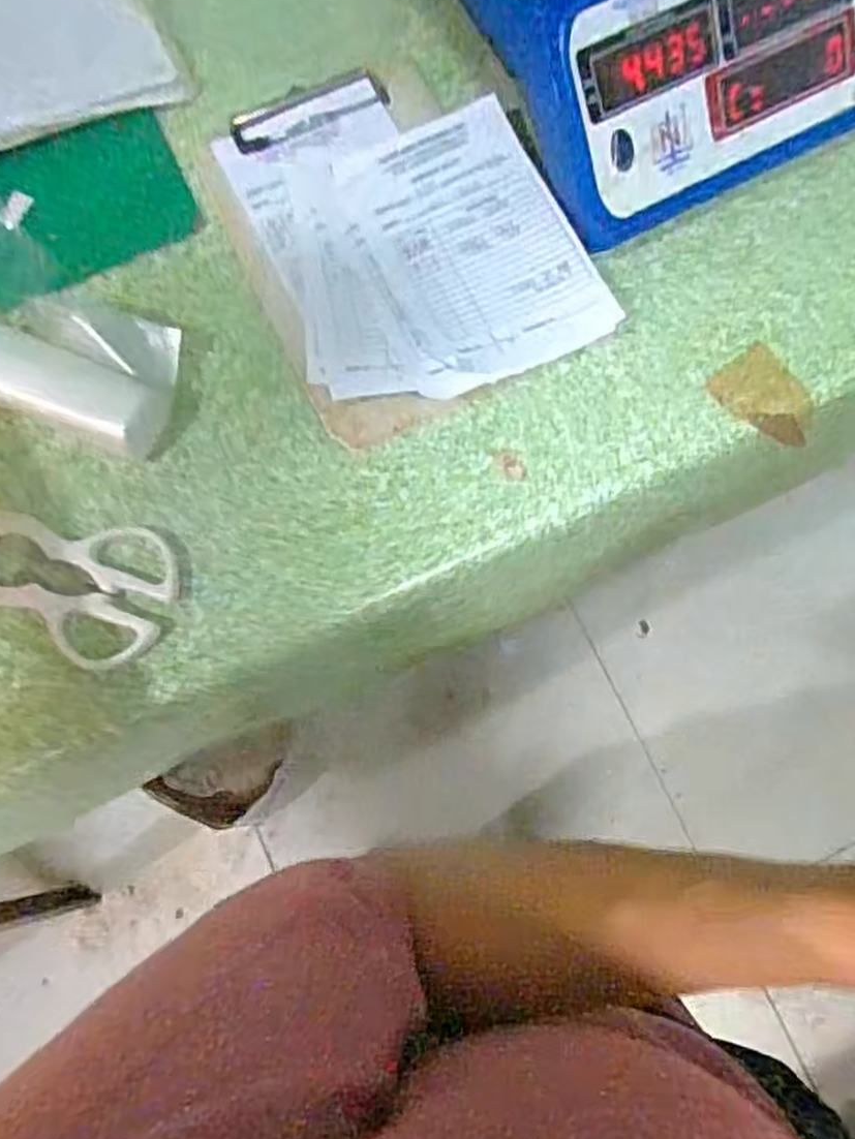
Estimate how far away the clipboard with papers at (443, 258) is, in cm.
44.8
